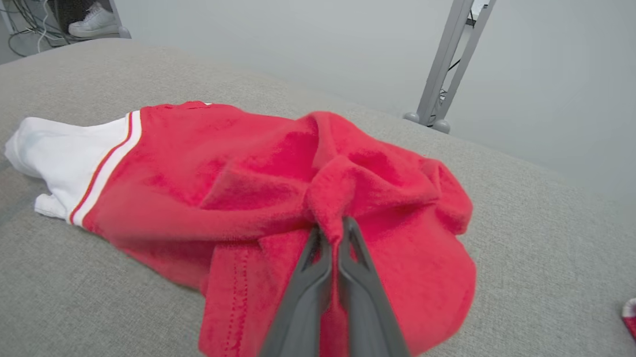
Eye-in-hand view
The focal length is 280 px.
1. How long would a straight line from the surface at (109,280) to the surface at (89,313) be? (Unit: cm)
Roughly 2.3 cm
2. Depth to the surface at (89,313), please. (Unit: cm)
Roughly 18.2 cm
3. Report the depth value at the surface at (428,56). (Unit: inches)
Roughly 23.4 in
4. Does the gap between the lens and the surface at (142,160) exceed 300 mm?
No
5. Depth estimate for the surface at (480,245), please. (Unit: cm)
Roughly 23.4 cm
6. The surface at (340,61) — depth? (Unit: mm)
Roughly 691 mm
